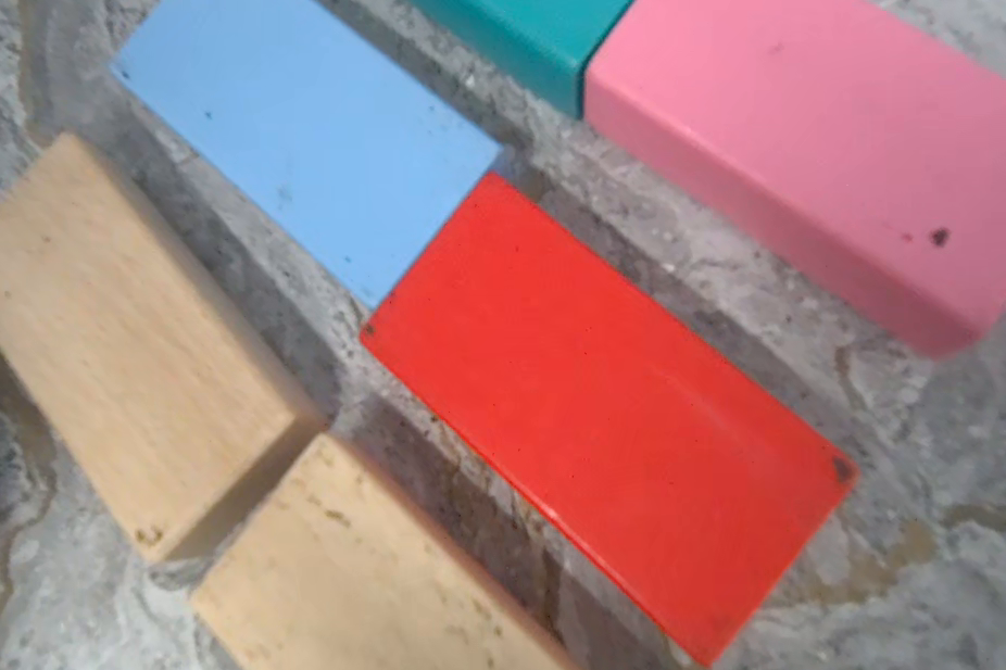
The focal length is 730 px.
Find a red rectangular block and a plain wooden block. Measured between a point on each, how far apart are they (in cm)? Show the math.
Red rectangular block: at (667, 463), depth ≈ 9.0 cm
Plain wooden block: at (181, 414), depth ≈ 10.1 cm
Offset across the image ≈ 6.5 cm
Depth offset = 10.1 - 9.0 = 1.1 cm
Straight-line distance = √(offset across the image² + depth offset²) = √(6.5² + 1.1²) = 6.6 cm
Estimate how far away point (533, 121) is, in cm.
11.6
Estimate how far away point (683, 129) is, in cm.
9.7
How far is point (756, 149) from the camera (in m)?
0.095
